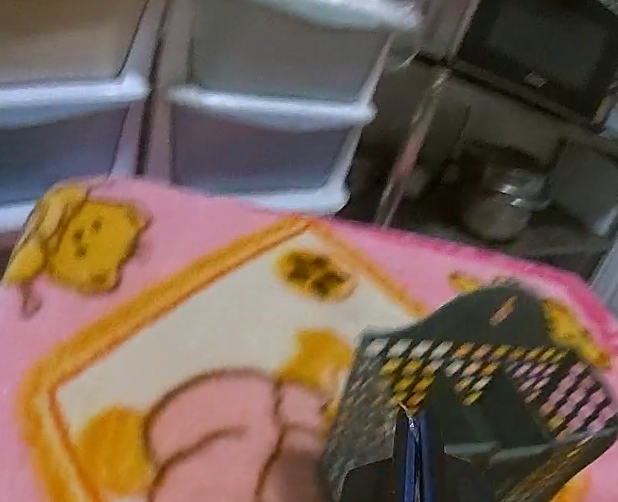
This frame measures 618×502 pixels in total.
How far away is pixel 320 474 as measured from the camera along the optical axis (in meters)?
0.298

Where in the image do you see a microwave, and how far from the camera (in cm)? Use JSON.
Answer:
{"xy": [539, 39], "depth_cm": 72.5}

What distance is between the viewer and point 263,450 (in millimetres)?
307

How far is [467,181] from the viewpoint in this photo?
107.6 cm

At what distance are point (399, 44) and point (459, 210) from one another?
0.514 m

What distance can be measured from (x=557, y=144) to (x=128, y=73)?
1.590 meters

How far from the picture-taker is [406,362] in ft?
0.885

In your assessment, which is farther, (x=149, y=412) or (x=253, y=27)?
(x=253, y=27)

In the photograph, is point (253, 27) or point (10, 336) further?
point (253, 27)

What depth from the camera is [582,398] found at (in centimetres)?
27.5

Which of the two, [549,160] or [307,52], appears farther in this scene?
[549,160]

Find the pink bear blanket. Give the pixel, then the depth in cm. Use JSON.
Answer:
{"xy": [30, 405], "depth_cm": 28.6}

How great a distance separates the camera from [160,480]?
26.8 cm

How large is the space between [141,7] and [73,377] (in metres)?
0.463

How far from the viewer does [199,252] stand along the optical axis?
49.8 centimetres

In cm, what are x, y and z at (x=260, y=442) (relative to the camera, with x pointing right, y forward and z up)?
(-3.8, 31.3, -13.3)

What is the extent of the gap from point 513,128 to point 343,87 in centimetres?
100.0

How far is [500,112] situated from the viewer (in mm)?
1376

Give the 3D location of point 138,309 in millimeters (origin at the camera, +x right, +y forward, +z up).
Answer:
(-155, 400, -47)

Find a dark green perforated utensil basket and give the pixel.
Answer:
[479,397]
